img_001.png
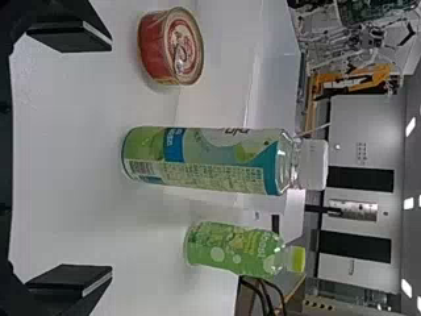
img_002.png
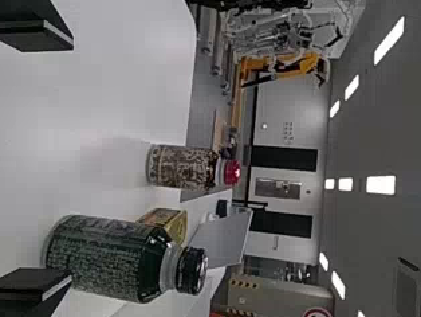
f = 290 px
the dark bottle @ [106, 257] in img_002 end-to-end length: 138 mm.
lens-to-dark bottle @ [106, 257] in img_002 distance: 232 mm.
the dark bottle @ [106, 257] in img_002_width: 62 mm.
